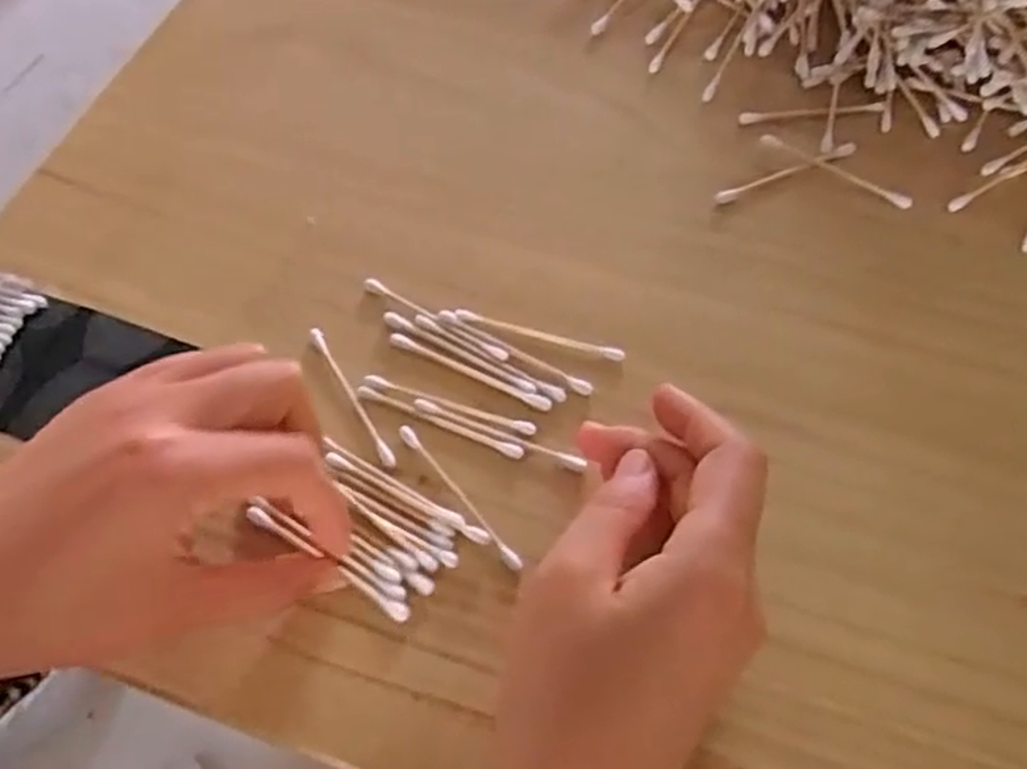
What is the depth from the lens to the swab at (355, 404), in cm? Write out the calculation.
Edge pixels: (310, 328), (393, 469)
Real size across the view ≈ 6.5 cm
Apparent size = √((393 − 310)² + (469 − 328)²) = 164 px
Focal length ≈ 870 px
Distance from the camera = focal length × real size / apparent size = 870 × 6.5 / 164 = 34.5 cm
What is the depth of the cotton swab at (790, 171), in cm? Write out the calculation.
Edge pixels: (713, 201), (856, 148)
Real size across the view ≈ 6.9 cm
Apparent size = √((856 − 713)² + (201 − 148)²) = 153 px
Distance from the camera = focal length × real size / apparent size = 870 × 6.9 / 153 = 39.2 cm
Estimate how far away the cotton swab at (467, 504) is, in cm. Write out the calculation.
Edge pixels: (400, 426), (520, 570)
Real size across the view ≈ 6.9 cm
Apparent size = √((520 − 400)² + (570 − 426)²) = 187 px
Distance from the camera = focal length × real size / apparent size = 870 × 6.9 / 187 = 32.1 cm
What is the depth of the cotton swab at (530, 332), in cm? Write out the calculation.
Edge pixels: (454, 314), (626, 357)
Real size across the view ≈ 7.2 cm
Apparent size = √((626 − 454)² + (357 − 314)²) = 177 px
Distance from the camera = focal length × real size / apparent size = 870 × 7.2 / 177 = 35.4 cm
